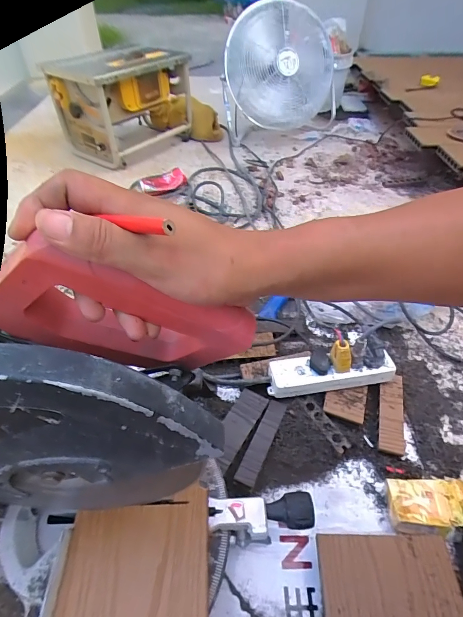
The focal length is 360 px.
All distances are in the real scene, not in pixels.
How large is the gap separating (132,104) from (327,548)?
3.998ft

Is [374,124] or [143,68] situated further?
[374,124]

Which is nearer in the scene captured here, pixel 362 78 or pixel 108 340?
pixel 108 340

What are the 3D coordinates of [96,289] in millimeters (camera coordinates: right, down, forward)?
(-86, -12, 229)

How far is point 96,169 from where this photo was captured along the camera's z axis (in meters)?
1.208

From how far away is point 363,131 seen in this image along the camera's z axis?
137.3cm

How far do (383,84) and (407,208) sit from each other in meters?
1.575

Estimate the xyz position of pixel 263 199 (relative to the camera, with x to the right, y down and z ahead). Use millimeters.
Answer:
(91, -315, 1032)

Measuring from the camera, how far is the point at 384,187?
1.093m

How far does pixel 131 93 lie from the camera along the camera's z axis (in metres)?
1.081

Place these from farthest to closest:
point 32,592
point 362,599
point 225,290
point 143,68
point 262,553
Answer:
point 143,68 → point 262,553 → point 362,599 → point 32,592 → point 225,290

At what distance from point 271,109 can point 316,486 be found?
119.7cm

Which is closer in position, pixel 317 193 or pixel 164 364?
pixel 164 364

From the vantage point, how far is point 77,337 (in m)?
0.285

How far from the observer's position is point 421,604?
0.364 meters

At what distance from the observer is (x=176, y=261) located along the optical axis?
20.4cm

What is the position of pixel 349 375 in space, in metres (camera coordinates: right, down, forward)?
(0.184, 0.105, 0.560)

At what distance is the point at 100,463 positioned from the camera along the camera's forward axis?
25.7cm

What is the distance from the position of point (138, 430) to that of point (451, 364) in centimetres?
61.6

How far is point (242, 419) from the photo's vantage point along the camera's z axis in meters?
0.540

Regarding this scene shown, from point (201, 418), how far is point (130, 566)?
21.1 centimetres

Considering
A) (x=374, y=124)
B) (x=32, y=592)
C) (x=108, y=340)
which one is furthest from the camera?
(x=374, y=124)

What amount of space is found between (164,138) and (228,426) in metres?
1.083
